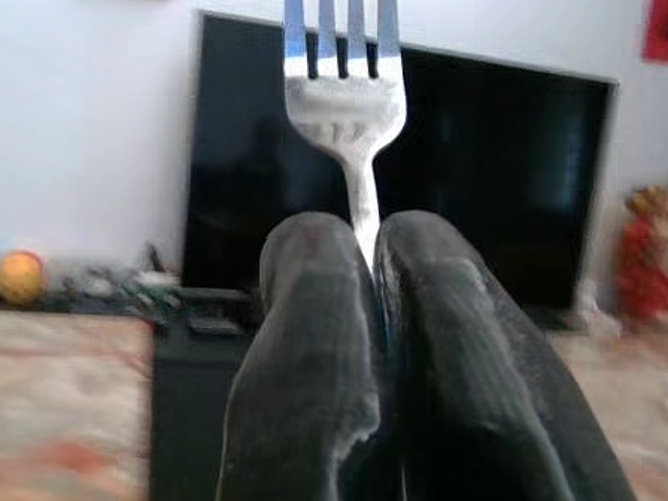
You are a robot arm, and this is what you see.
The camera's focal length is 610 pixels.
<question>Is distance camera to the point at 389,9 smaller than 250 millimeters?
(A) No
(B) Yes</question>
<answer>B</answer>
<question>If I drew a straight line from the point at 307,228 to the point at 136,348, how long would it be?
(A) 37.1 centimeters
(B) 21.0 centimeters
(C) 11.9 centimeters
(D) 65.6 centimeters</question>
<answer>D</answer>
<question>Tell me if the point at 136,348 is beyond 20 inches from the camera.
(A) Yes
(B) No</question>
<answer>A</answer>
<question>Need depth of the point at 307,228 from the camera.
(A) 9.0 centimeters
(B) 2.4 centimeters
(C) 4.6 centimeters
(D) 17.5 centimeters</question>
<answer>A</answer>
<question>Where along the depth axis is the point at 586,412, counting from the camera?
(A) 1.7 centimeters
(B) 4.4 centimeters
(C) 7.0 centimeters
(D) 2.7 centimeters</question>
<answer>C</answer>
